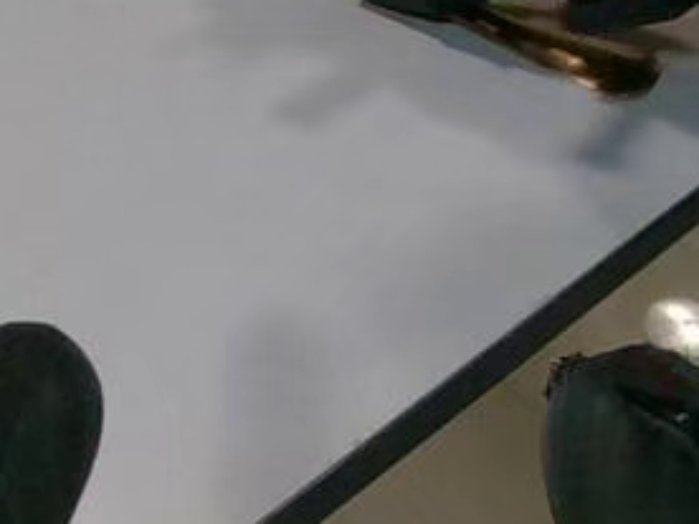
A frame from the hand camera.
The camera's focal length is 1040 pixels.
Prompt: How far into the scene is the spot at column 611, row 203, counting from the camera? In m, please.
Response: Around 0.268 meters.

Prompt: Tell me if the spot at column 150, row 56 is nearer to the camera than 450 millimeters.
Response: Yes.

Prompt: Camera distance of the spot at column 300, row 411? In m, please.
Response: Around 0.221 meters.

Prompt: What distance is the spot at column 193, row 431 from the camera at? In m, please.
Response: Around 0.216 meters.

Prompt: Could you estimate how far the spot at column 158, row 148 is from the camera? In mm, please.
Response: Around 280 millimeters.

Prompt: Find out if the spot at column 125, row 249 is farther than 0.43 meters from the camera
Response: No.

